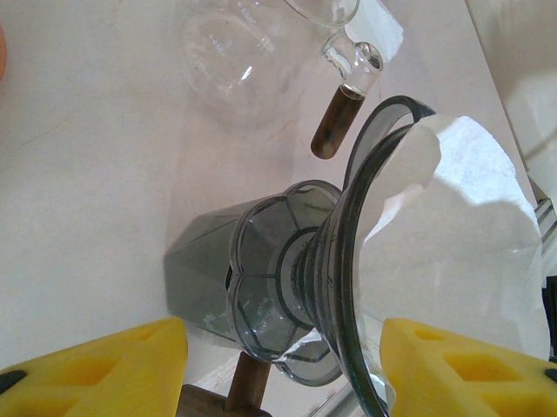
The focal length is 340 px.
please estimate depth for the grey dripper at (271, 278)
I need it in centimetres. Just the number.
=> 15.4
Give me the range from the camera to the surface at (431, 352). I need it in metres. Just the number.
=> 0.071
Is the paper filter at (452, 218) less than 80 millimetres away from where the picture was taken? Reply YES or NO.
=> NO
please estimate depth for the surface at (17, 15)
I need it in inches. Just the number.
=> 8.1
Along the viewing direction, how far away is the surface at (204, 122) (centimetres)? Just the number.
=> 26.2
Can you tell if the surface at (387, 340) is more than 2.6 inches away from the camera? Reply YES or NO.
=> YES
